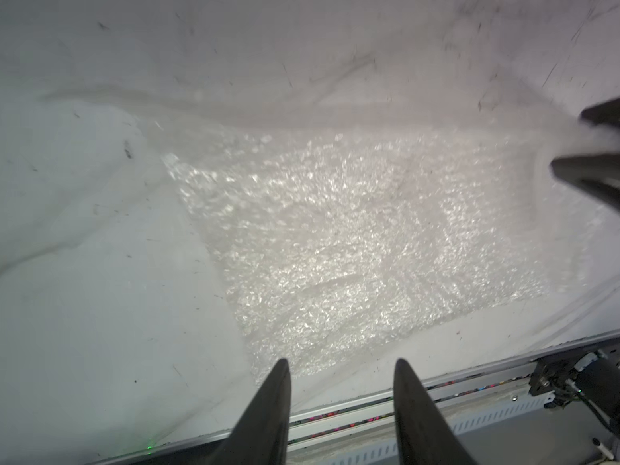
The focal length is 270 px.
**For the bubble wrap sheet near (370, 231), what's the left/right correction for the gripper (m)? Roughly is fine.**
0.02 metres right

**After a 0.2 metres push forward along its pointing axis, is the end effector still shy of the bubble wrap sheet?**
no

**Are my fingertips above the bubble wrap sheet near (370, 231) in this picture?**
no

